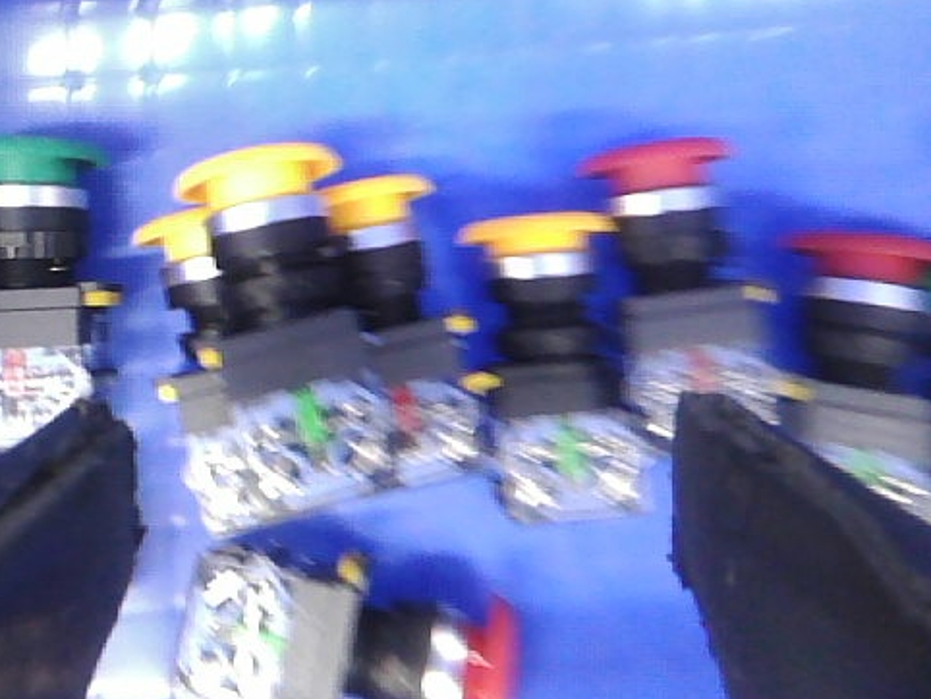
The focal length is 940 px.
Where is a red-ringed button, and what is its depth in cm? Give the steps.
Pixel: (667, 163)
Edges: (582, 174), (726, 157)
Span in the image = sqrt((726 - 582)^2 + (174 - 157)^2) = 145 px
True span ≈ 3.6 cm
Distance from the camera = focal length * true span / span in the image = 940 * 3.6 / 145 = 23.3 cm
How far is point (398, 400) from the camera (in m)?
0.23
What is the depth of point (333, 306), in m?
0.21
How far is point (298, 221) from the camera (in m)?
0.20
